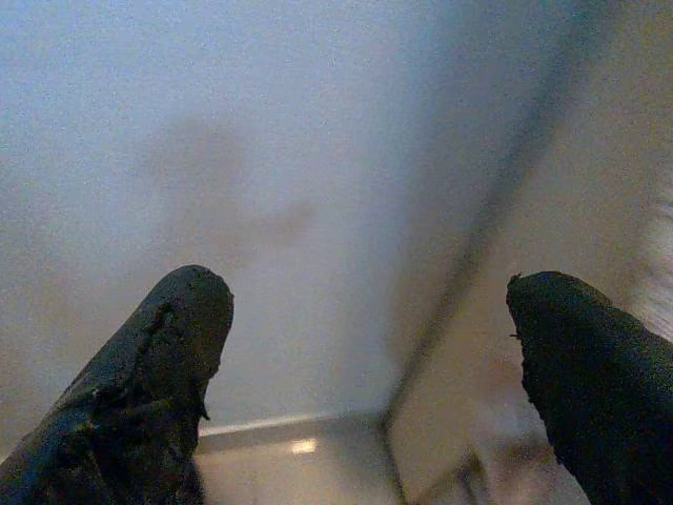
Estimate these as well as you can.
Query: Distance between the point at (204, 305) and the point at (180, 397) please
Use centimeters. Digits only.
Result: 2.0
Query: What's the range from the camera to the point at (204, 305)? Use centimeters. Digits only.
Result: 8.7
Query: Roughly how far is the point at (208, 308) from the point at (584, 384) in the actual scene? Use centimeters. Digits only.
Result: 7.3
Query: Estimate depth: the point at (208, 308). Use centimeters. Digits only.
Result: 8.9
Query: is the point at (593, 439) closer than 3 centimeters to the camera
Reply YES or NO.
Result: NO
Query: What's the distance to the point at (180, 397) from the camera position? Use centimeters. Digits only.
Result: 7.3
Query: Camera-to-point at (215, 297) range? Use centimeters. Digits only.
Result: 9.3
Query: What's the distance to the point at (165, 325) from the camera position? Use centimeters. Digits only.
Result: 7.4
